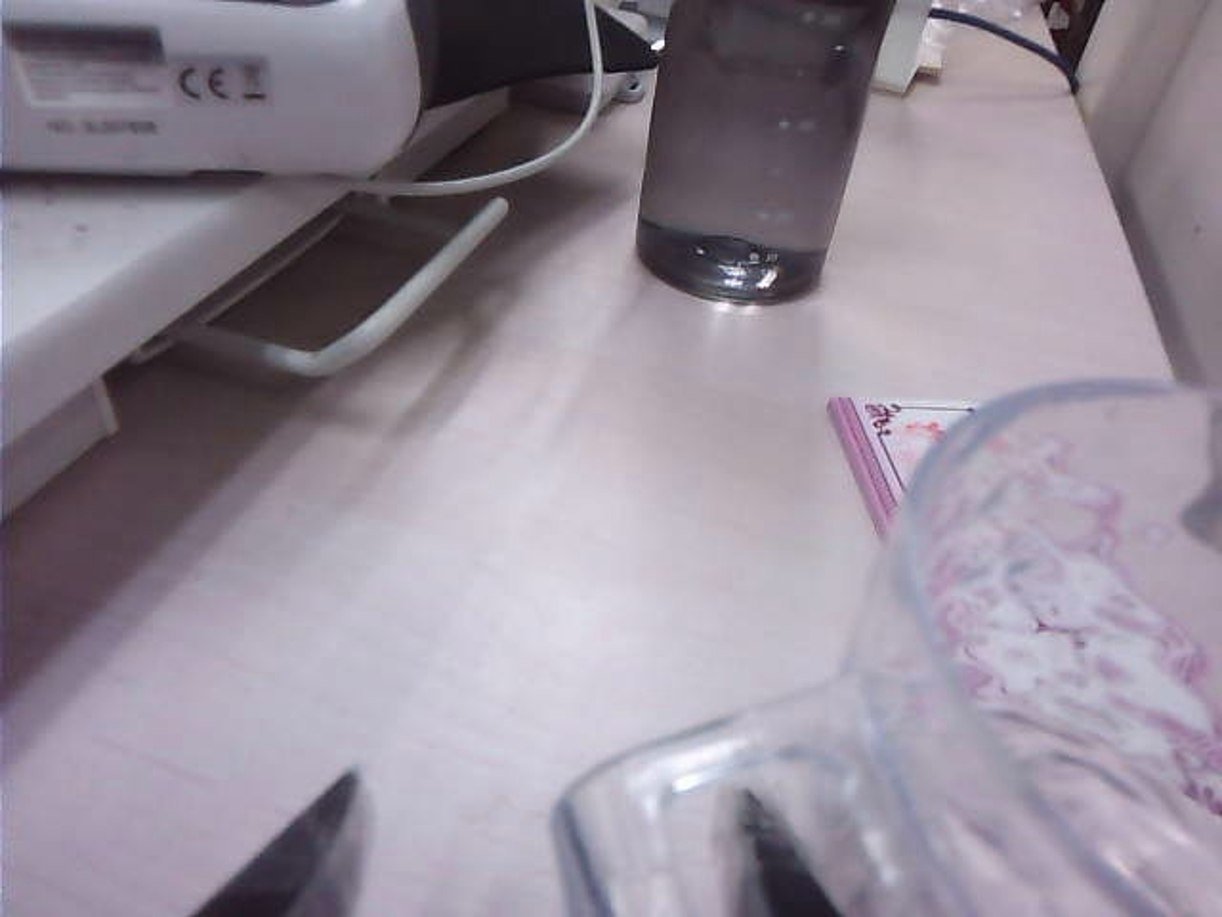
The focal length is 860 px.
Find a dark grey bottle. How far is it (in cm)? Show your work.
Location: (760, 94)
Edge pixels: (651, 120), (852, 159)
Size in the image = sqrt((852 - 651)^2 + (159 - 120)^2) = 205 px
True size ≈ 6.7 cm
Distance from the camera = focal length * true size / size in the image = 860 * 6.7 / 205 = 28.1 cm
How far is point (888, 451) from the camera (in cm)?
24.3
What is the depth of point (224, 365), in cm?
23.9
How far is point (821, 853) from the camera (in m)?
0.151
